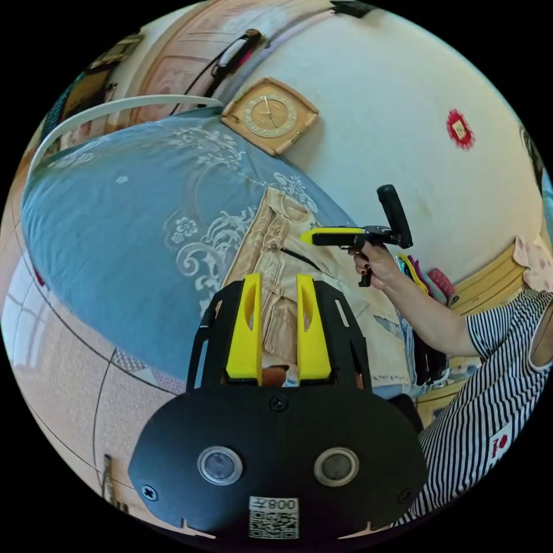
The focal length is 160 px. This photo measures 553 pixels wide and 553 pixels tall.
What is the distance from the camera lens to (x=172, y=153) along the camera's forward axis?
1.111 ft

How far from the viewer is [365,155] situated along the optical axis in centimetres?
80.2

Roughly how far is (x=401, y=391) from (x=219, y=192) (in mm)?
1178

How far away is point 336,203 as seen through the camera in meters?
1.103

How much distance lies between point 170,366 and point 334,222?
958mm

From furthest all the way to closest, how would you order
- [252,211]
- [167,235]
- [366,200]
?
[366,200], [252,211], [167,235]

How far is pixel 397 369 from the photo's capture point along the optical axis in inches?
23.92

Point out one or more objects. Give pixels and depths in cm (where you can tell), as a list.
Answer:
- pants [275, 242]: 41.7 cm
- striped shirt [489, 391]

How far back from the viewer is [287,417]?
43 millimetres

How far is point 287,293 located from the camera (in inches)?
13.84

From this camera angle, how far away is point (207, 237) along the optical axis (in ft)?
1.031

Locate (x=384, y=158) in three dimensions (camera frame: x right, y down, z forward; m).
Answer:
(0.723, -0.848, 0.773)

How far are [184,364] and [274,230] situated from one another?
0.383 metres

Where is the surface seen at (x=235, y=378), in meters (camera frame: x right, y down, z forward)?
(-0.019, 0.042, 0.062)

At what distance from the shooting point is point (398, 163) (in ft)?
2.500

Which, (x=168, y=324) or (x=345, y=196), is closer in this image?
(x=168, y=324)

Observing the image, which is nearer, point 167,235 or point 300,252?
point 167,235
